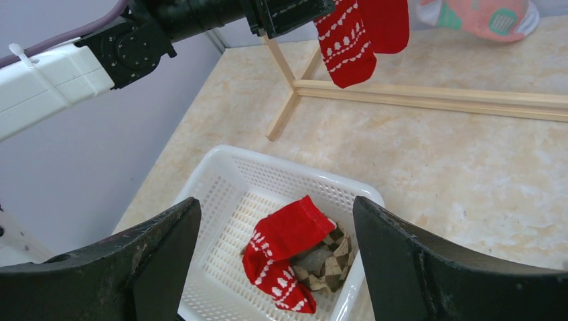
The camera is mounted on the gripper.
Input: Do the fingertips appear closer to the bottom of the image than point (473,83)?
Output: Yes.
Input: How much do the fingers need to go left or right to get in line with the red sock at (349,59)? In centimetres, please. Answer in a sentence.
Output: The lateral shift required before the jaws line up with the red sock at (349,59) is 9.9 centimetres to the right.
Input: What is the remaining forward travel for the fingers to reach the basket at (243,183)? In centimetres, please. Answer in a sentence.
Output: The gripper's remaining advance to be level with the basket at (243,183) is 26.9 centimetres.
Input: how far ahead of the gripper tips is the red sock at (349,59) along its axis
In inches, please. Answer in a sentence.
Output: The along-axis distance from the fingertips to the red sock at (349,59) works out to 11.7 inches.
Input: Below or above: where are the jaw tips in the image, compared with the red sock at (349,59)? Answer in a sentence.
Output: In the image, the jaw tips are below the red sock at (349,59).
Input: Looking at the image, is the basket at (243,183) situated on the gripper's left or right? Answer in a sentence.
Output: In this image, the basket at (243,183) sits on the gripper's left.
